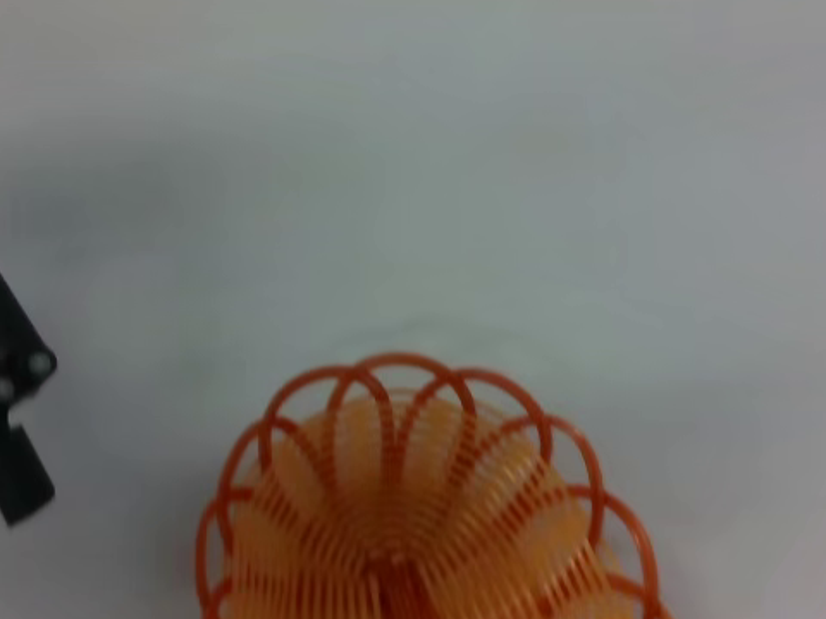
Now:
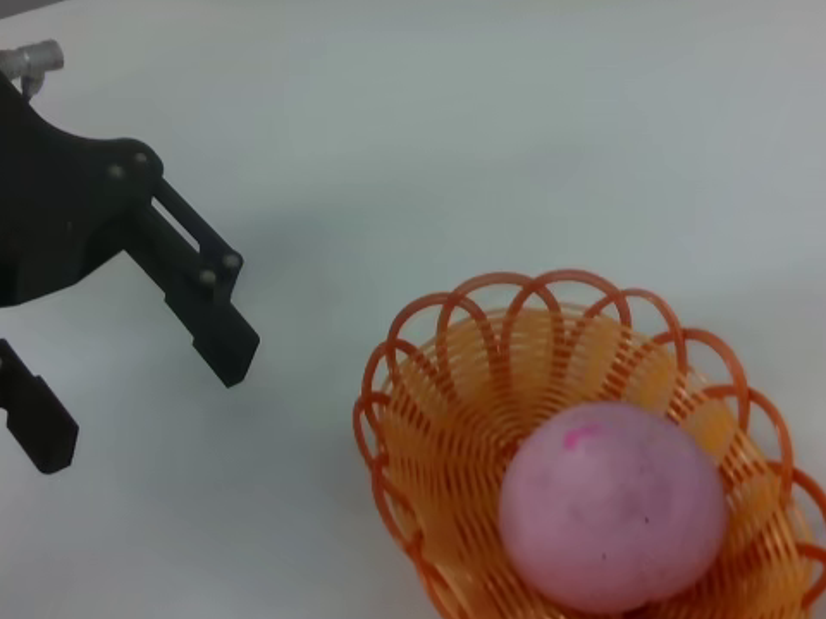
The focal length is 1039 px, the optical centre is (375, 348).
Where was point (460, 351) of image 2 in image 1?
[350, 432]
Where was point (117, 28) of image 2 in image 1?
out of view
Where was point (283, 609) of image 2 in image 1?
out of view
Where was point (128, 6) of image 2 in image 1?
out of view
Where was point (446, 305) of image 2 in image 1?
[342, 379]
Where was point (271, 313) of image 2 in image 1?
[148, 292]
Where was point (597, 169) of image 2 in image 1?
[568, 183]
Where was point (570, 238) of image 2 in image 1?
[515, 274]
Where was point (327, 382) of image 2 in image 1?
[194, 407]
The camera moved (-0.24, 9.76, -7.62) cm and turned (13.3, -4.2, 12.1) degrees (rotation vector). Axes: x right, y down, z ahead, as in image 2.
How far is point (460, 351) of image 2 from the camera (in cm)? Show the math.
Match in image 1: (350, 432)
Lens distortion: small
With the camera's turn undone = (350, 432) rotated by (-13.3, 4.2, -12.1) degrees = (472, 678)
Parallax in y = 678 - 351 = 327 px
Pixels from centre = 678 - 348 = 330 px
Depth = (focal length × move down - pixels from centre × move ahead) / parallax = (1039 × 9.76 - 330 × (-7.62)) / 327 = (10140.64 - (-2514.6)) / 327 = 12655.24 / 327 = 38.7 cm
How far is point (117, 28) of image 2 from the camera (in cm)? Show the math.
Match in image 1: out of view, so can't triangulate
Estimated depth ≈ 66.6 cm
